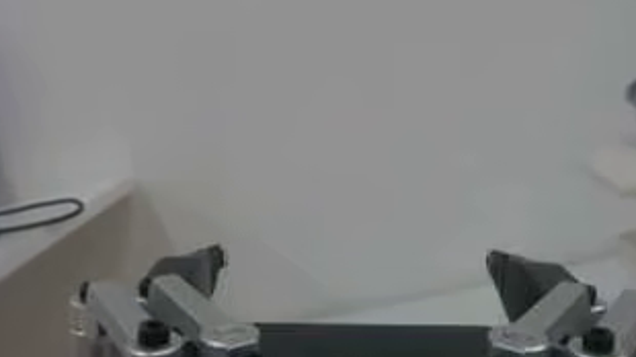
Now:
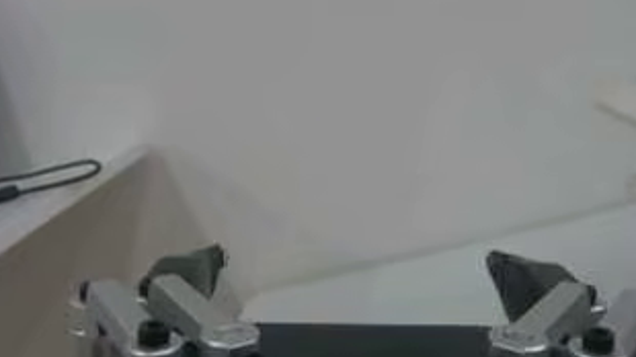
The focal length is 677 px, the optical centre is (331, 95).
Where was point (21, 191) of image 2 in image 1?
[0, 230]
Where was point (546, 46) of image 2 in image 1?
[534, 95]
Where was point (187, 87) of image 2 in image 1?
[174, 125]
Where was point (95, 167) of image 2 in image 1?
[77, 206]
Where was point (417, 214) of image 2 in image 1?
[401, 259]
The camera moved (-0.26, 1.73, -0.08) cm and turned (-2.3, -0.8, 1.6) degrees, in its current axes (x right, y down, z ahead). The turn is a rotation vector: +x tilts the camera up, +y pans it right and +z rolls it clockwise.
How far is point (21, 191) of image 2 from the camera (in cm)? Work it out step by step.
In image 1: (0, 230)
Lens distortion: small
With the camera's turn undone = (0, 230) rotated by (2.3, 0.8, -1.6) degrees = (17, 210)
Parallax in y = 210 - 191 = 19 px
Pixels from centre = 210 - 95 = 115 px
Depth = (focal length * move down - pixels from centre * move ahead) / parallax = (677 * 1.73 - 115 * (-0.08)) / 19 = (1171.21 - (-9.2)) / 19 = 1180.41 / 19 = 62.1 cm
